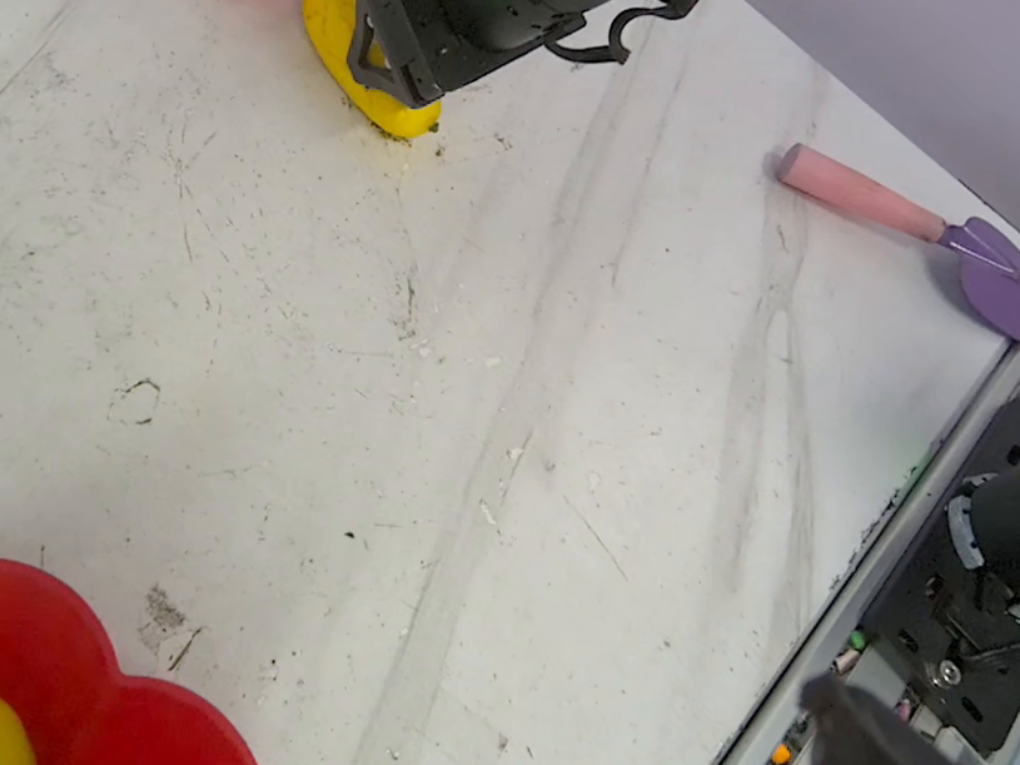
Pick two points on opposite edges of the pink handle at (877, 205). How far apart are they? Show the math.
Real size ≈ 10.8 cm
Edge pixels: (784, 159), (940, 237)
Size in the image = sqrt((940 - 784)^2 + (237 - 159)^2) = 174 px
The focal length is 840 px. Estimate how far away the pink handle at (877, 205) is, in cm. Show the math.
Depth = focal length * real size / size in the image = 840 * 10.8 / 174 = 52.1 cm
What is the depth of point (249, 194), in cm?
45.3
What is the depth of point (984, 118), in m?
0.645
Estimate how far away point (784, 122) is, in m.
0.596
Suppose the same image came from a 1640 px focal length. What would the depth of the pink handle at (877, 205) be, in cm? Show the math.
Depth = focal length * real size / size in the image = 1640 * 10.8 / 174 = 101.8 cm
